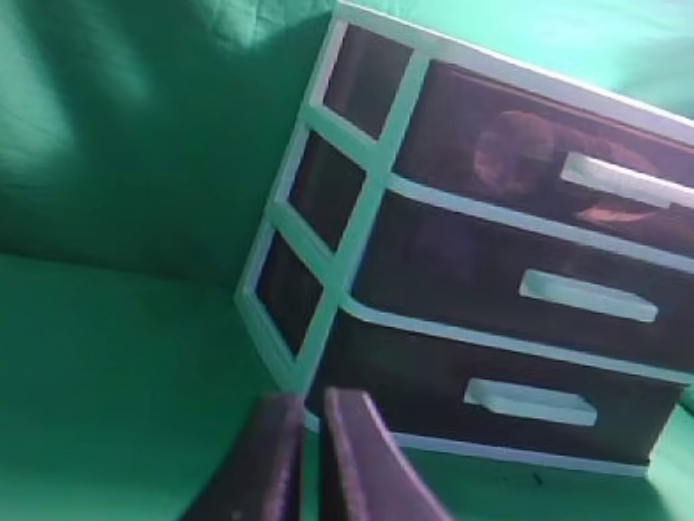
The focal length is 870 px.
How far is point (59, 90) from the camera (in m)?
0.71
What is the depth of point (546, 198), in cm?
61.0
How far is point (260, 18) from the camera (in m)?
0.73
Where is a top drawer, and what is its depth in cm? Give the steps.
Pixel: (486, 142)
Edges: (573, 223), (608, 119)
Size in pixels = √((608 - 573)² + (223 - 119)²) = 110 px
Physical size ≈ 7.6 cm
Depth = focal length × physical size / size in pixels = 870 × 7.6 / 110 = 60.1 cm
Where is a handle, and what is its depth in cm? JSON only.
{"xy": [604, 177], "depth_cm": 59.9}
